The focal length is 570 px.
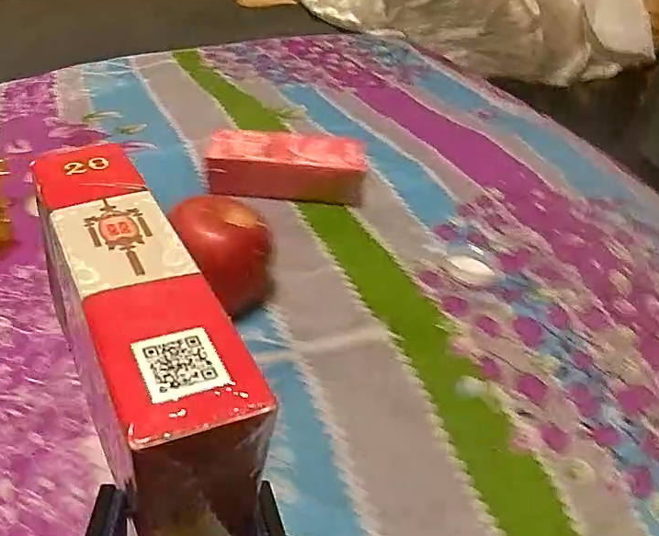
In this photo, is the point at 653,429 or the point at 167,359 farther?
the point at 653,429

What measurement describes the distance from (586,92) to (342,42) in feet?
2.891

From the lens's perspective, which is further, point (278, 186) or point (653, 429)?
point (278, 186)

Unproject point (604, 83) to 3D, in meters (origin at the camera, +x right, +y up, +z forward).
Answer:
(0.788, 0.532, 1.392)

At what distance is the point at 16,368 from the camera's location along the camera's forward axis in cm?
28.1

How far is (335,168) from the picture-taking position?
459 mm

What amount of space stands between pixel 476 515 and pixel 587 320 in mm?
192

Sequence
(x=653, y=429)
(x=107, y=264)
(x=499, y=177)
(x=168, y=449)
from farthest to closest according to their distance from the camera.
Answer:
(x=499, y=177) > (x=653, y=429) > (x=107, y=264) > (x=168, y=449)

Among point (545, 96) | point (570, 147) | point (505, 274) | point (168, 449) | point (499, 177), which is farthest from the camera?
point (545, 96)

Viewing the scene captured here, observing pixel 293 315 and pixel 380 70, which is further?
pixel 380 70

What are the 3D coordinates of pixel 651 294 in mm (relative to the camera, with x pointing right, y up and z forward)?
(272, -9, 418)

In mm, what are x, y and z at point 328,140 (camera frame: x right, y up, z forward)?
(3, 112, 492)

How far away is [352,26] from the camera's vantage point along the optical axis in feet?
3.248

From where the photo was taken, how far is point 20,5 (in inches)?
43.89

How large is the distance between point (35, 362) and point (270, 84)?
521mm

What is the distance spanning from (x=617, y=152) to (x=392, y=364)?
4.190 feet

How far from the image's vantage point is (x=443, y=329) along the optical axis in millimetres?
352

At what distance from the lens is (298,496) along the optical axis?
245 mm

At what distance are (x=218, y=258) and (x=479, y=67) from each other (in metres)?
1.104

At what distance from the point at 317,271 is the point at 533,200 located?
0.801 ft

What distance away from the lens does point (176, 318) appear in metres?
0.086

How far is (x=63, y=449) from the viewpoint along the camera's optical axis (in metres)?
0.240

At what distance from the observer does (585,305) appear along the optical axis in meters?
0.392
